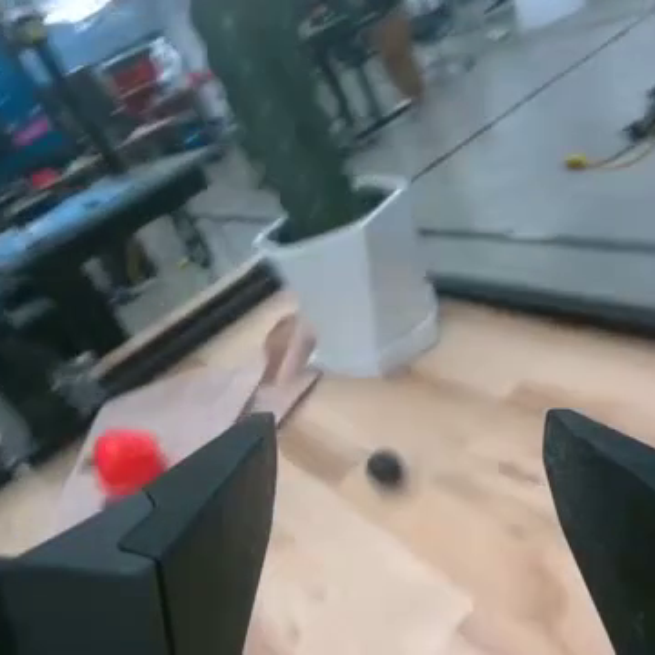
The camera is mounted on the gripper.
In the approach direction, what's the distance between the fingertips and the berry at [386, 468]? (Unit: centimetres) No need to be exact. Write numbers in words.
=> twenty-five centimetres
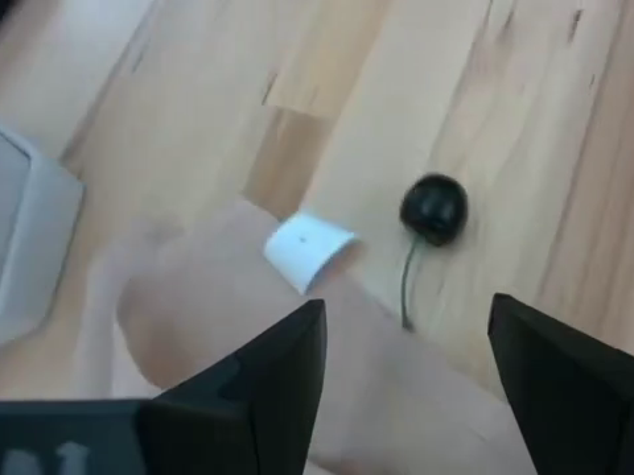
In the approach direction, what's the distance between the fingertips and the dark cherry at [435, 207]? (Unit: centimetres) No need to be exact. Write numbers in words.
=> five centimetres
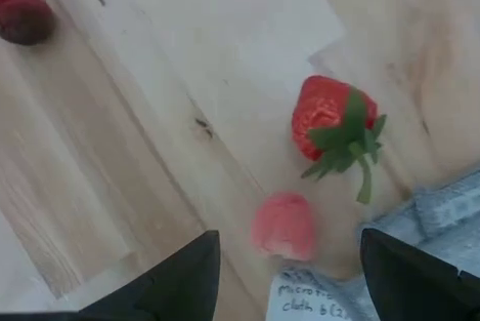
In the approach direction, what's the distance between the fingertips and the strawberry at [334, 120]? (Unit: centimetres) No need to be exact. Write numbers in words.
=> two centimetres
